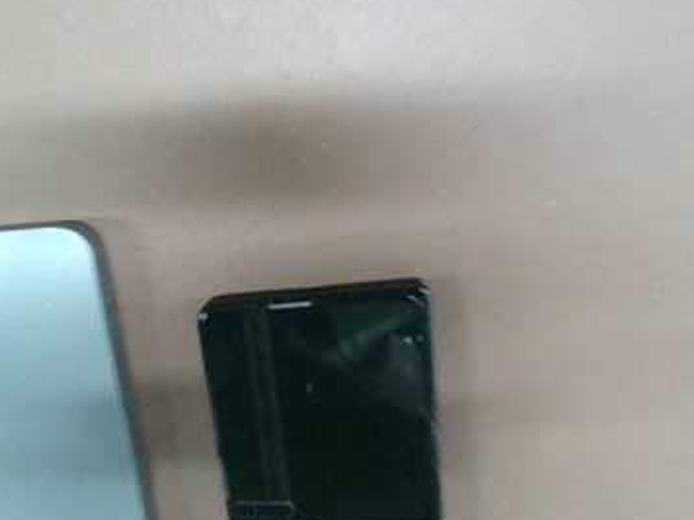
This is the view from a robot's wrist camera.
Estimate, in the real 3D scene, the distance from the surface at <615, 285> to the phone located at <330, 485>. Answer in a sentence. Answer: A straight line from the surface at <615, 285> to the phone located at <330, 485> would be 0.107 meters long.
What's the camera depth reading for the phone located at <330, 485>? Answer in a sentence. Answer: Seen from the camera, the phone located at <330, 485> lies at a depth of 0.233 meters.
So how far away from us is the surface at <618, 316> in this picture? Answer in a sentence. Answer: The depth at the surface at <618, 316> is 0.232 meters.
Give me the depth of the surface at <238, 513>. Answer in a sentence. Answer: Seen from the camera, the surface at <238, 513> lies at a depth of 0.235 meters.
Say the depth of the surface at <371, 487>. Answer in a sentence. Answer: The surface at <371, 487> is at a depth of 0.233 meters.
